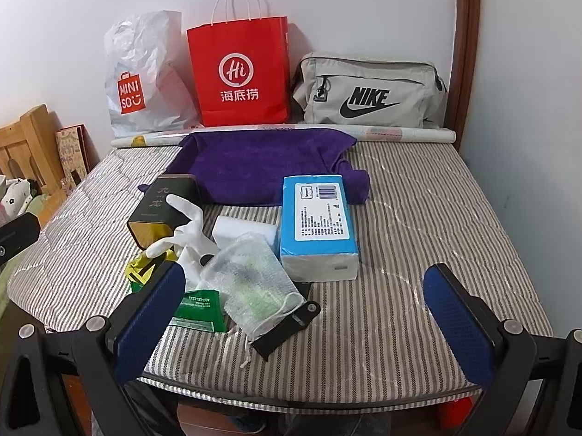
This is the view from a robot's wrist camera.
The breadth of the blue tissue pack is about 88 mm.
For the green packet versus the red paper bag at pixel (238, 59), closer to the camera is the green packet.
